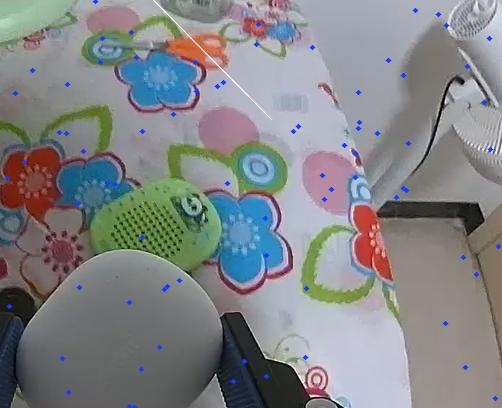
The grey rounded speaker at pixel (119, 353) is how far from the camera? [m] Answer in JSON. {"answer_m": 0.100}
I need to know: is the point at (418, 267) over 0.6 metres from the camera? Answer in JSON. {"answer": true}
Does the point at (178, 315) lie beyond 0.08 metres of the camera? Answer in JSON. {"answer": true}
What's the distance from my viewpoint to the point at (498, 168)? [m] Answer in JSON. {"answer_m": 0.590}
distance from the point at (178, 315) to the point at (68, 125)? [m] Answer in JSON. {"answer_m": 0.293}
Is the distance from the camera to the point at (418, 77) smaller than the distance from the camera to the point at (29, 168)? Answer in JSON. {"answer": false}
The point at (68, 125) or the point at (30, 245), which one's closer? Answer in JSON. {"answer": "point at (30, 245)"}
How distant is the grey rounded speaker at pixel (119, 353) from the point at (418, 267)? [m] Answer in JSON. {"answer_m": 1.311}
